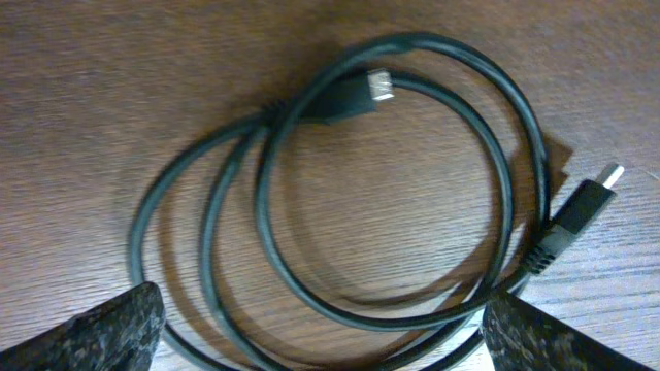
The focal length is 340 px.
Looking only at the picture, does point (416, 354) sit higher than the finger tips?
No
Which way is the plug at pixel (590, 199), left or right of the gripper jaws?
Right
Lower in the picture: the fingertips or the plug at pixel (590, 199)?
The fingertips
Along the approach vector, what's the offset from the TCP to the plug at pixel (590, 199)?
46 millimetres
